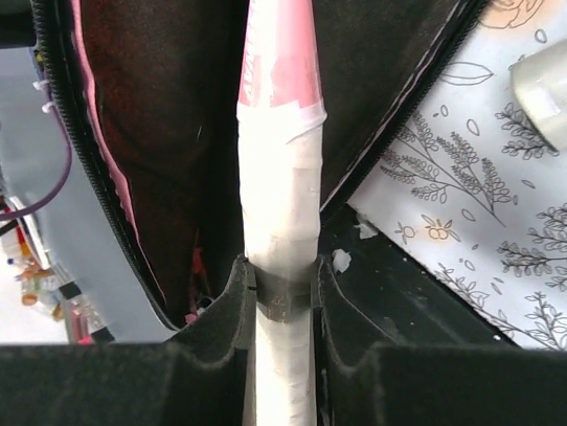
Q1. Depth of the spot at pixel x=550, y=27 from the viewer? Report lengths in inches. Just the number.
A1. 5.1

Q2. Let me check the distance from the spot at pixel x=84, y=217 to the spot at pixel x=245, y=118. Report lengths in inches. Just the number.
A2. 19.3

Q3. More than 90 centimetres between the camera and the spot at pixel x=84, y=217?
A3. nope

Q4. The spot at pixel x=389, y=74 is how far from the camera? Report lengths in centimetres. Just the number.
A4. 17.2

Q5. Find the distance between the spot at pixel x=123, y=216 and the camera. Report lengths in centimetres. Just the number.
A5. 18.2

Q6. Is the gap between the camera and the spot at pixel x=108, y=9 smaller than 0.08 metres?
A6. nope

